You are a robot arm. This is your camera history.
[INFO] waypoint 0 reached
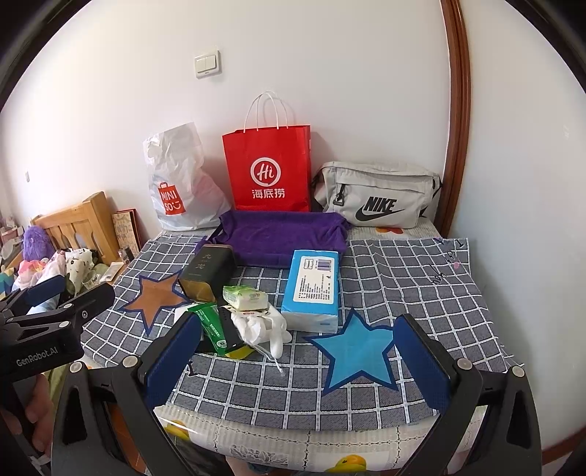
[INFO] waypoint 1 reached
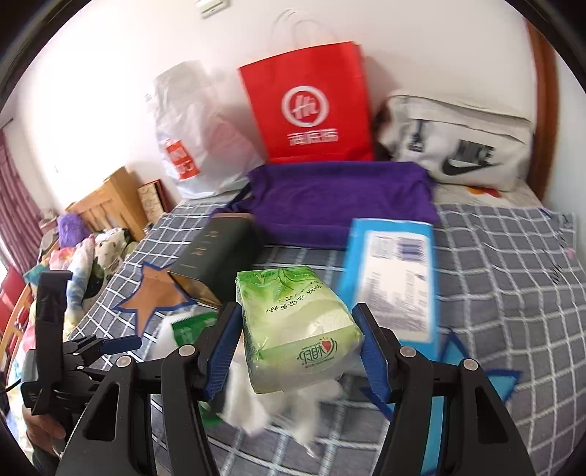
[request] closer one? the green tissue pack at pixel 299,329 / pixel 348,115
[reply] the green tissue pack at pixel 299,329
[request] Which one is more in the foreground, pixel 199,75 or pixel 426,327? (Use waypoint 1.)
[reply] pixel 426,327
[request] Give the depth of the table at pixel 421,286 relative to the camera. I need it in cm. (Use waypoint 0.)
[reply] approximately 42 centimeters
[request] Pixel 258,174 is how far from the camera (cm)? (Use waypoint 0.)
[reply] approximately 60 centimeters
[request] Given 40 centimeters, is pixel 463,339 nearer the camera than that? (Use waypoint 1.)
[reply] yes
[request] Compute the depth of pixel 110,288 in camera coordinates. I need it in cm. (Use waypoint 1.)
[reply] approximately 35 centimeters
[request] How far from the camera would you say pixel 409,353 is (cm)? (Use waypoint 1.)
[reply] approximately 7 centimeters
